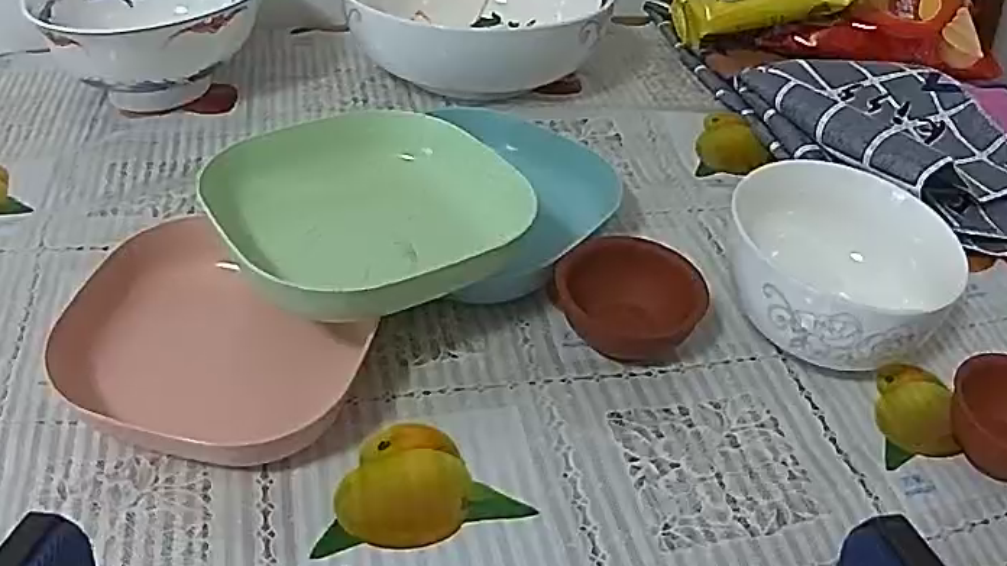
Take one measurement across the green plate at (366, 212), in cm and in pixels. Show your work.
Physical span ≈ 13.7 cm
Edges: (233, 251), (514, 167)
Span in pixels = √((514 − 233)² + (251 − 167)²) = 293 px
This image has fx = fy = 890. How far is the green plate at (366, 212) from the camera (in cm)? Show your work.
Depth = focal length × physical span ÷ span in pixels = 890 × 13.7 ÷ 293 = 41.6 cm
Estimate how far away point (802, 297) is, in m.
0.360
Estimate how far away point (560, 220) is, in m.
0.479
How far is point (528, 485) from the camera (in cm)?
34.7
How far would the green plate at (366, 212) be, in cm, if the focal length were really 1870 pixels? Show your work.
Depth = focal length × physical span ÷ span in pixels = 1870 × 13.7 ÷ 293 = 87.4 cm
